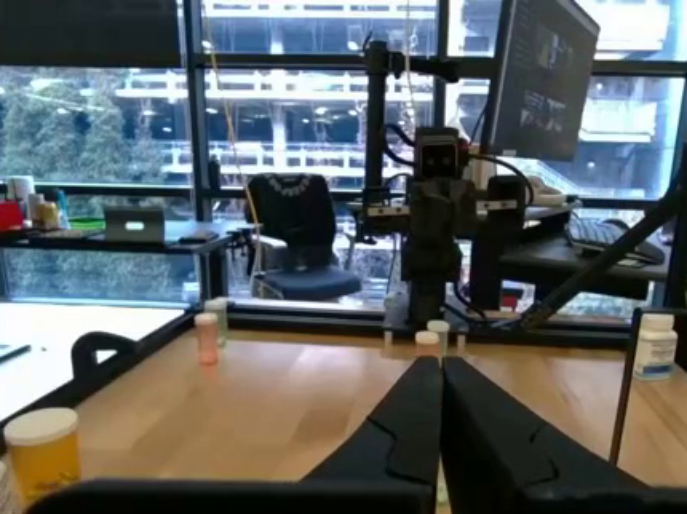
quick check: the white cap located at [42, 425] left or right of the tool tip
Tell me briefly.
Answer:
Left, no doubt.
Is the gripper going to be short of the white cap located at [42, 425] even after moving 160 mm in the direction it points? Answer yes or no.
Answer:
Yes
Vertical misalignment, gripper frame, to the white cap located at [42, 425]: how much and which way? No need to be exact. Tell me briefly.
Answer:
Target offset 167 mm down.
